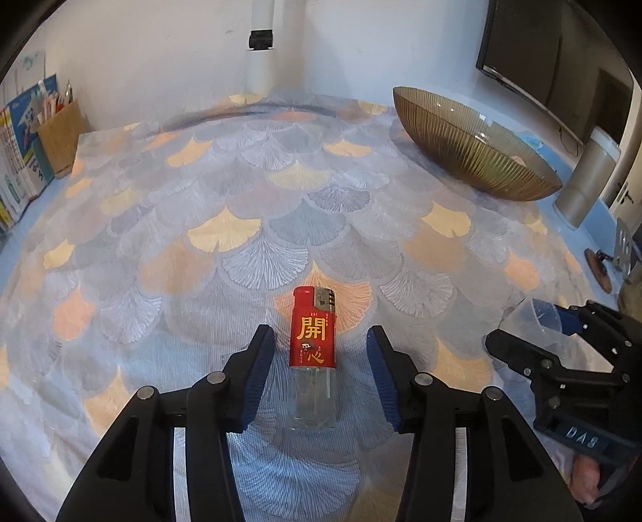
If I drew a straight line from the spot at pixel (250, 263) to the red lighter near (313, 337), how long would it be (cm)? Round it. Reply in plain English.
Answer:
approx 7 centimeters
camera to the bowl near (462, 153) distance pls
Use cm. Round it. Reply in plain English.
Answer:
I'd estimate 19 centimeters.
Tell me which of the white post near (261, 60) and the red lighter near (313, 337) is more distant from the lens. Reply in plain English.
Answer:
The white post, by depth.
